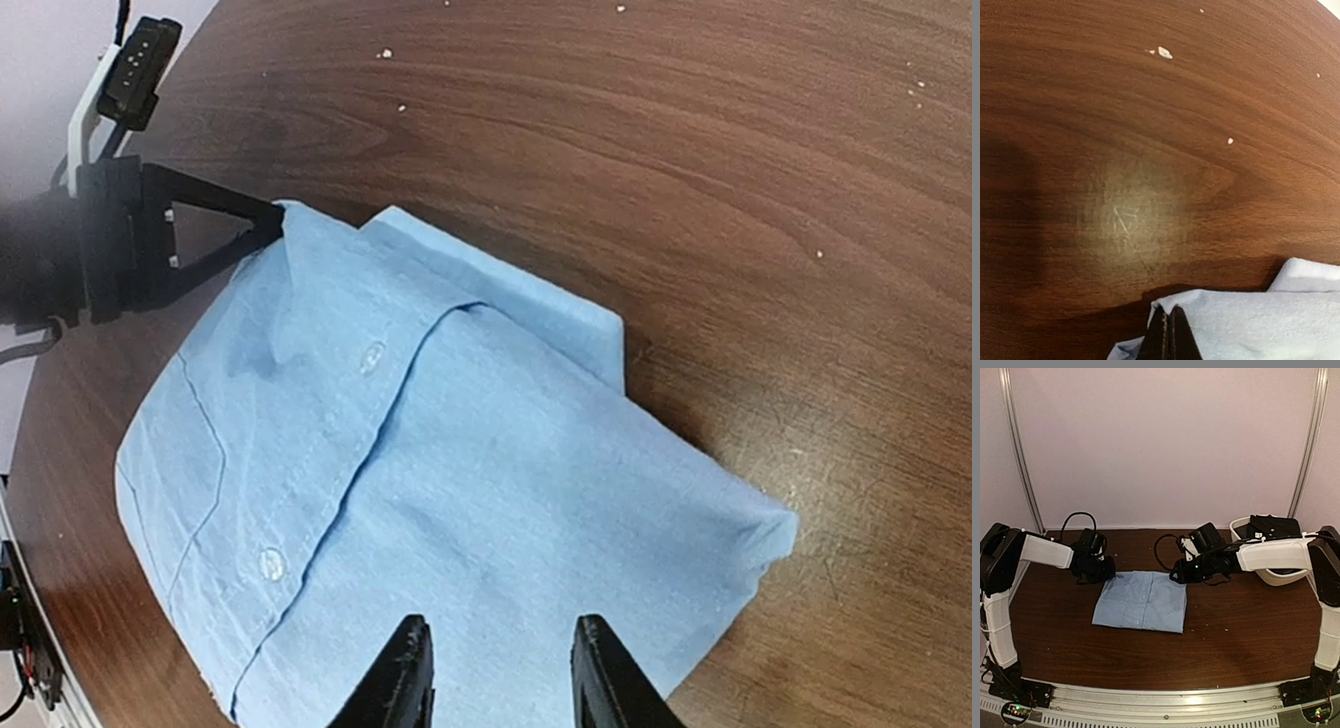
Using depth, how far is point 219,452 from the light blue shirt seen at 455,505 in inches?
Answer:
About 4.5 inches
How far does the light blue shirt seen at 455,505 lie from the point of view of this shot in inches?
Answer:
About 6.0 inches
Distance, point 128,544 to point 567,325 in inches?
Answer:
About 12.3 inches
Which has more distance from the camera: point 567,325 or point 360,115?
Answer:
Point 360,115
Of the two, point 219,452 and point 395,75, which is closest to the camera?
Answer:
Point 219,452
